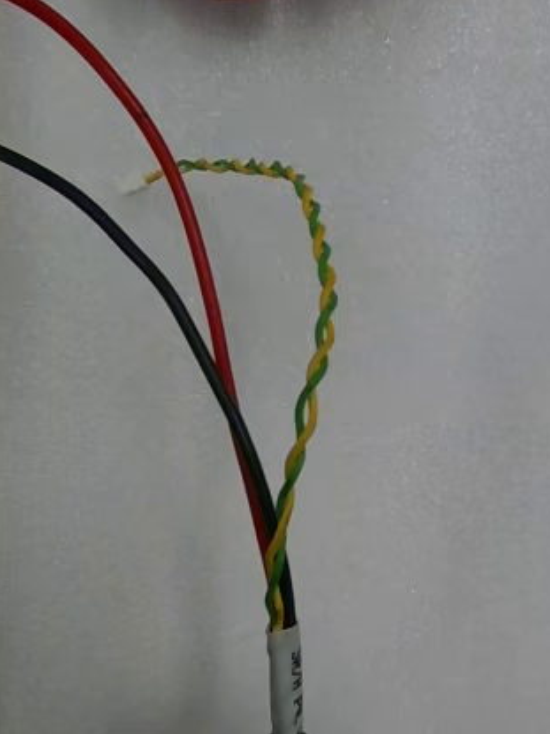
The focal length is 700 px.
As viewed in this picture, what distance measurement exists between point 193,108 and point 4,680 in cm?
13.6

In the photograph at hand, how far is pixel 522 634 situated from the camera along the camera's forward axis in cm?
15.9

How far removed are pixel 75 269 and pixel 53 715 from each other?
0.105 meters

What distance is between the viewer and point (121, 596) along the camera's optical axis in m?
0.158

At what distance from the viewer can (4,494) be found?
0.512 feet

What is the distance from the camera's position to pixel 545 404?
0.154 meters

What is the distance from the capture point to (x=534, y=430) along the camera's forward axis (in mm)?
155

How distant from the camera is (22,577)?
0.518 ft

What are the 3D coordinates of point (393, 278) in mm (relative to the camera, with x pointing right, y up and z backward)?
(25, 19, -151)

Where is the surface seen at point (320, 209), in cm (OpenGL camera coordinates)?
(1.0, 3.3, -14.9)

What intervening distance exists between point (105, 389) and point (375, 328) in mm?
60

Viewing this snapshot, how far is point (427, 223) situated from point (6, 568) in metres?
0.121

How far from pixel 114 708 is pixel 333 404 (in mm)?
89

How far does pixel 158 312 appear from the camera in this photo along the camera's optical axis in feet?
0.497

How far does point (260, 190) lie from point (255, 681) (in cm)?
11.2

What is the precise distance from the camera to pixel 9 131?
148 millimetres

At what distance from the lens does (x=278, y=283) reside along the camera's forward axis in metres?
0.151

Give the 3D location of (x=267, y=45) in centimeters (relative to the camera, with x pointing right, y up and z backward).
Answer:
(-0.1, 6.5, -14.6)
